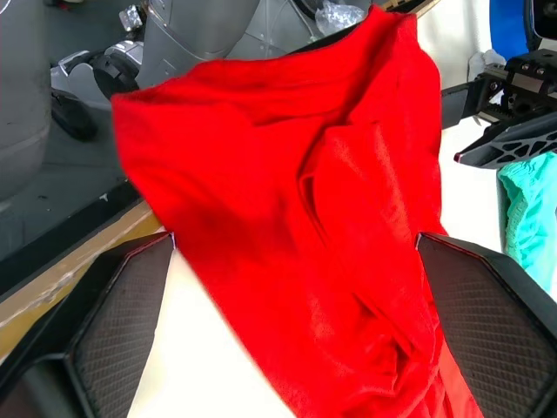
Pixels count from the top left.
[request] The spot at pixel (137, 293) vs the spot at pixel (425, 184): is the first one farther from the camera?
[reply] No
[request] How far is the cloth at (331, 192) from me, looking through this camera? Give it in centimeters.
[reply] Approximately 13.1 centimeters
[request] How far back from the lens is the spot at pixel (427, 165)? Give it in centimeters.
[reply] Approximately 18.8 centimeters
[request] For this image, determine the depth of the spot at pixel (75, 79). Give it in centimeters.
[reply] Approximately 53.9 centimeters
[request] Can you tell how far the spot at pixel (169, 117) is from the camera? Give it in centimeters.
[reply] Approximately 10.3 centimeters
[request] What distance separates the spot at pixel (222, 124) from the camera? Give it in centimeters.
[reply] Approximately 11.0 centimeters
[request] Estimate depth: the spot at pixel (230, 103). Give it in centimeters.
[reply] Approximately 11.6 centimeters
